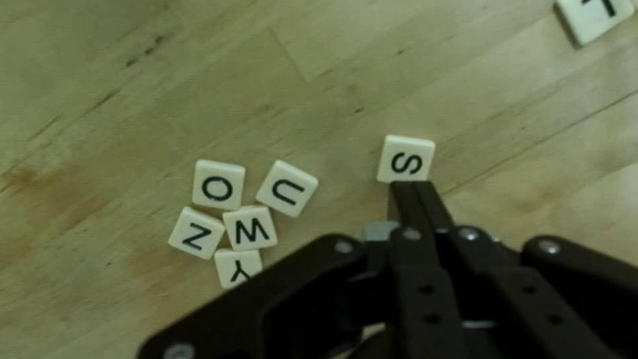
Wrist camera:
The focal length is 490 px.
Q: Of the spot at (10, 304) and the spot at (77, 88), which has the smaller depth? Answer in a sentence.
A: Of the spot at (10, 304) and the spot at (77, 88), the lower depth value goes to the spot at (77, 88).
Q: From where the camera is, is the spot at (442, 326) the more distant one compared to the spot at (456, 108)? Return a boolean.
A: false
Q: is the spot at (415, 322) further away than 50 millimeters from cam
Return a boolean.
A: true
